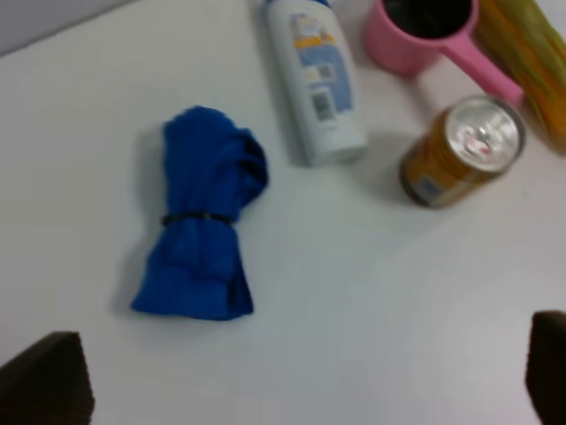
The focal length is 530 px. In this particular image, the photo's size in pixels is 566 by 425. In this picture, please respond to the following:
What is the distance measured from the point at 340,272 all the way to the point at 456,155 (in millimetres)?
124

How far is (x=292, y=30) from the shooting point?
0.427m

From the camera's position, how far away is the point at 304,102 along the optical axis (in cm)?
42.0

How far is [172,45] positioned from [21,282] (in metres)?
0.221

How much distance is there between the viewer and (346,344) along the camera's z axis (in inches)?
15.76

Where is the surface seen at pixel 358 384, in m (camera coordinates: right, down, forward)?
(0.052, 0.123, 0.394)

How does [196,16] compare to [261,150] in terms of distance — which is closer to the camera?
[261,150]

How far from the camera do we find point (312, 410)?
0.383m

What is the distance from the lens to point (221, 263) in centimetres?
34.7

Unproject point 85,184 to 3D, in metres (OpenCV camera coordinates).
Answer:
(-0.153, -0.023, 0.407)

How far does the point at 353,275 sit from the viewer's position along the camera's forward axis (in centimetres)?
41.7

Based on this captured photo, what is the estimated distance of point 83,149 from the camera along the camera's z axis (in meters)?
0.414

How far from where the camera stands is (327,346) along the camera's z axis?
39.8cm

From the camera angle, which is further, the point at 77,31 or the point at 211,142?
the point at 77,31

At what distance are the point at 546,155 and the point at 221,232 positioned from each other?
0.996ft

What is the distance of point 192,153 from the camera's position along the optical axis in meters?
0.364

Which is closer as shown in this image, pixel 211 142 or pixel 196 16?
pixel 211 142

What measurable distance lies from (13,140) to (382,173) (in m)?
0.288

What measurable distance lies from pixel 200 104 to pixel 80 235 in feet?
0.458

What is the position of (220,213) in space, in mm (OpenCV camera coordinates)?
(-45, -1, 357)

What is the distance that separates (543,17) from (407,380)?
309 millimetres
